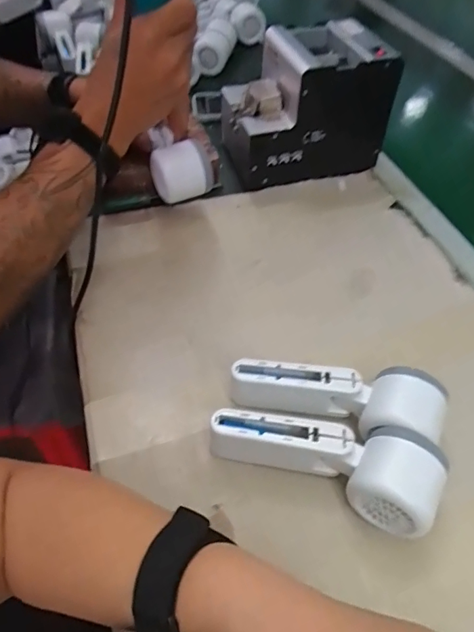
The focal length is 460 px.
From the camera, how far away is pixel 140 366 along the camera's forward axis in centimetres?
41.6

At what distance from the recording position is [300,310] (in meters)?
0.462

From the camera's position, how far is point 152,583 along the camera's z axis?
0.709ft

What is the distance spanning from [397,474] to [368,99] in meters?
0.416

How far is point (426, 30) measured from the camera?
144.6cm

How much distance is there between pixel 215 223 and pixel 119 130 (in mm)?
149

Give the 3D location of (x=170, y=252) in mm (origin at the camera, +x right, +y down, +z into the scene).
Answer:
(-73, -70, 501)

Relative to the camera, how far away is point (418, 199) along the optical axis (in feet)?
1.831

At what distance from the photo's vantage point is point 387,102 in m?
0.538

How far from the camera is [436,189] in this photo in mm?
1978

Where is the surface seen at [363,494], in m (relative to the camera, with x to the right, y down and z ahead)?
(0.086, 0.121, 0.312)

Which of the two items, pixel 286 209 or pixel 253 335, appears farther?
pixel 286 209

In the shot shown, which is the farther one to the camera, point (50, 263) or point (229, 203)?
point (229, 203)

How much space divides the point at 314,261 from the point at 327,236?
46mm

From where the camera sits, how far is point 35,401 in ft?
2.003

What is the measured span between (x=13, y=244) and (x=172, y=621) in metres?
0.306

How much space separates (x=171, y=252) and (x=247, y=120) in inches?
7.31

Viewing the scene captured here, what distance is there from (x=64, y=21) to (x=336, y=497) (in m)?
0.841

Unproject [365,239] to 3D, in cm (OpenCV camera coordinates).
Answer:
(14.8, -8.7, 52.7)

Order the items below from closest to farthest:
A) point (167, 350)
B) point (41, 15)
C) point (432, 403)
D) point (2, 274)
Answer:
point (432, 403) < point (2, 274) < point (167, 350) < point (41, 15)

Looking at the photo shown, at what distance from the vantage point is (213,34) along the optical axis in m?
0.747

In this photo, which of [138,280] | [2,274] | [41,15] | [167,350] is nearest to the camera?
[2,274]

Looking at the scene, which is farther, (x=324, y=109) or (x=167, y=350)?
(x=324, y=109)
